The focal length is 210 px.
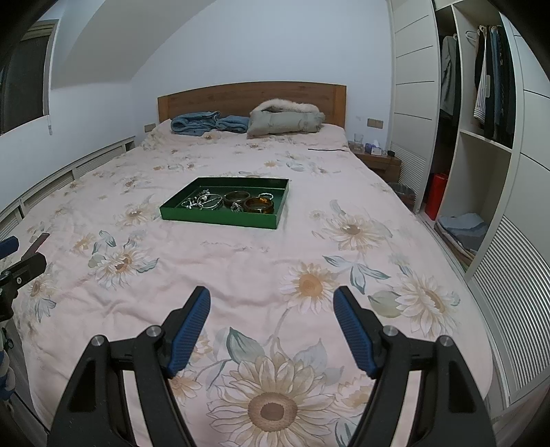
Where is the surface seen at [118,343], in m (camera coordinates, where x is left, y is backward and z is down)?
(0.065, -0.062, 0.047)

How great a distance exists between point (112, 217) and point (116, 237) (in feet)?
0.447

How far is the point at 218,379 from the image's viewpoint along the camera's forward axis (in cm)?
18.9

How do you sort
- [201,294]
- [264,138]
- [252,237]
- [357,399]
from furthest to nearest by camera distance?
[264,138]
[252,237]
[357,399]
[201,294]

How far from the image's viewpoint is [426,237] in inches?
16.06

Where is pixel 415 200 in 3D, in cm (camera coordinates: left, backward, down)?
(-106.6, -130.8, -23.5)

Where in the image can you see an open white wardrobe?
[481,138]

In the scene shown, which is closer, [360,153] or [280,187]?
[280,187]

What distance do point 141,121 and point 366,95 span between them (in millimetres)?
2375

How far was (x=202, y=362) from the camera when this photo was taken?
205 millimetres

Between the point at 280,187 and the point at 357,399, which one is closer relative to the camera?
the point at 357,399

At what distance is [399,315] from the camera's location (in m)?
0.238

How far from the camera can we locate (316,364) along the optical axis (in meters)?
0.203

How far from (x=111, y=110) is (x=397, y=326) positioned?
2618 mm

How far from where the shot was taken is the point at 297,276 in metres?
0.321

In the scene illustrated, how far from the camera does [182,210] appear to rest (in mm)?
460

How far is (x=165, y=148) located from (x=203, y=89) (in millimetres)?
776

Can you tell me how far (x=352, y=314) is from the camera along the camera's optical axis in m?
0.086
